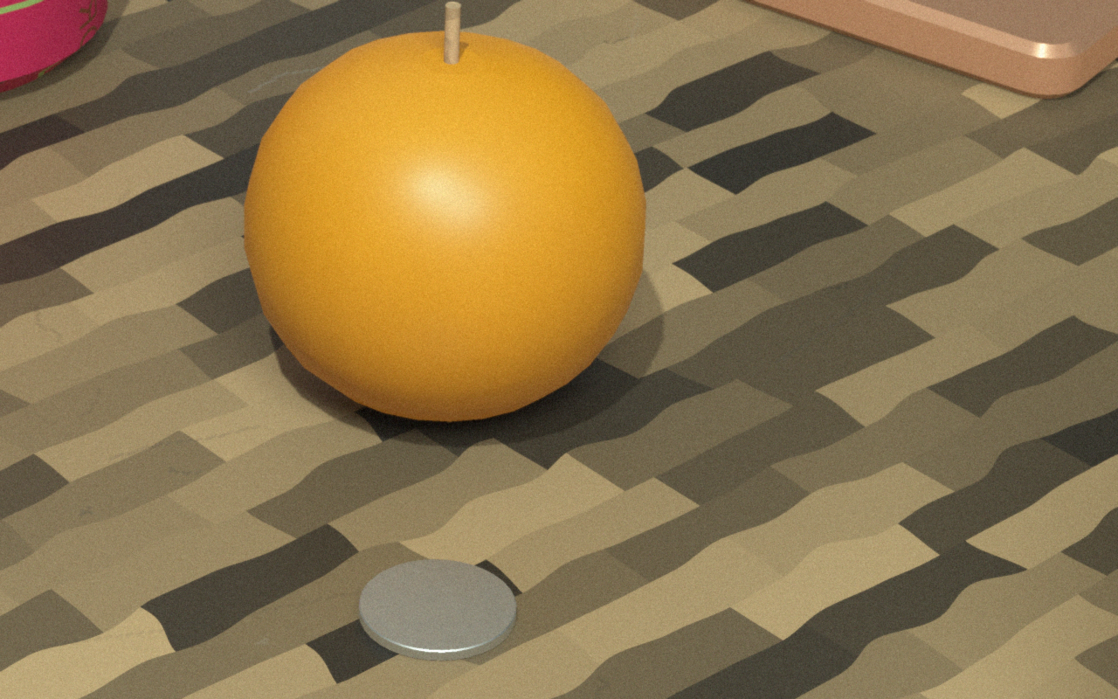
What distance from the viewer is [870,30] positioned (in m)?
0.793

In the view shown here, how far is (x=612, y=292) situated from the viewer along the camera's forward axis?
65.2cm

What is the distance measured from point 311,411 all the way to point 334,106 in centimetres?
5.7

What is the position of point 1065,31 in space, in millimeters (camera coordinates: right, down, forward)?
(99, -62, 778)

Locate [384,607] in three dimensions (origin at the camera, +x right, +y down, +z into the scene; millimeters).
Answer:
(-27, 40, 623)

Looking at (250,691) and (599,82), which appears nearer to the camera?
(250,691)

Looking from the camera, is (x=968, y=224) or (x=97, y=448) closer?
(x=97, y=448)

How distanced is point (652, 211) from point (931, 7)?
0.281 ft

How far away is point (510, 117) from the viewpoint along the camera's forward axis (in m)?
0.641

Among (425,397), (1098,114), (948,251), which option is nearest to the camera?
(425,397)

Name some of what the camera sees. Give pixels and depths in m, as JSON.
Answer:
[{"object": "coin", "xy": [437, 610], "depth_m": 0.623}]

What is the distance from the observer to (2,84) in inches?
29.78

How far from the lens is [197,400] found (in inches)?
26.54

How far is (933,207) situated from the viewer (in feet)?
2.433

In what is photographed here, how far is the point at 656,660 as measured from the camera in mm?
618

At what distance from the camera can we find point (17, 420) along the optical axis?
666 millimetres

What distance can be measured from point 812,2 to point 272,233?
18.6 centimetres

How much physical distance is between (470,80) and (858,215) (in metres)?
0.118
